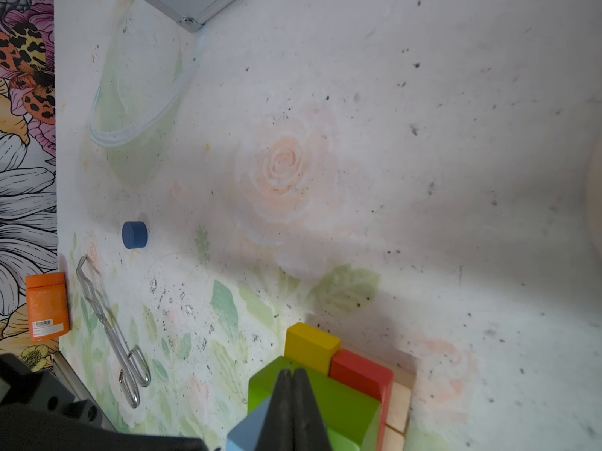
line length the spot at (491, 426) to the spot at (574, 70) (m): 0.15
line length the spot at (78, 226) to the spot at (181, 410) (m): 0.34
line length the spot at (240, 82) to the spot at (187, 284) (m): 0.18
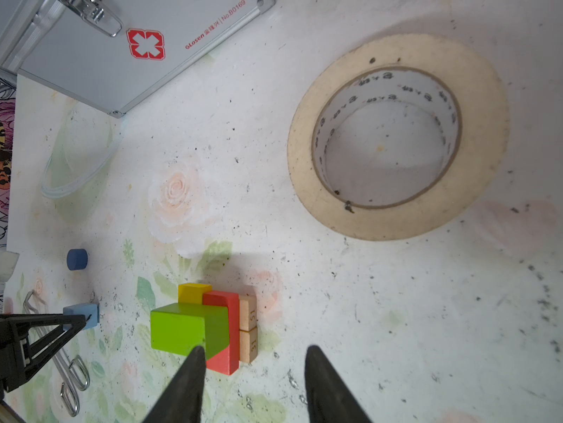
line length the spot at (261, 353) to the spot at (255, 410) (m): 0.05
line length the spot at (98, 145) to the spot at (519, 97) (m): 0.46
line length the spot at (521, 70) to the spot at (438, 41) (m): 0.06
